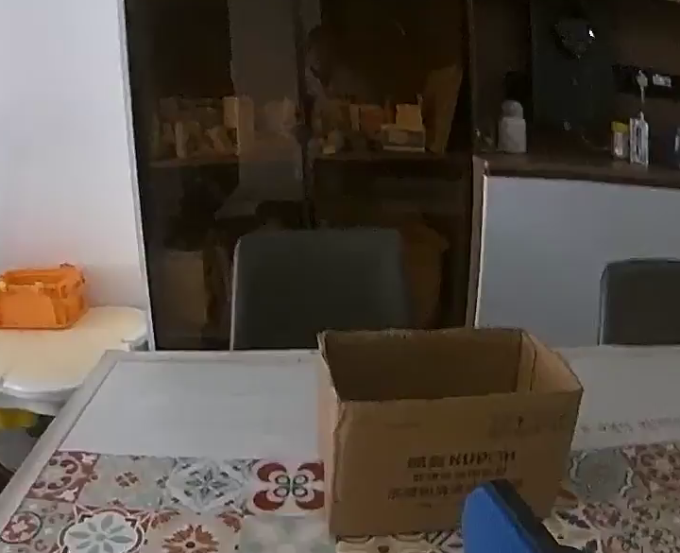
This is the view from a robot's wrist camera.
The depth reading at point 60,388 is 1.27 m.
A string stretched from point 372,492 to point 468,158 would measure 1.08 m.
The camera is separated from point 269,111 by 1.41 m.
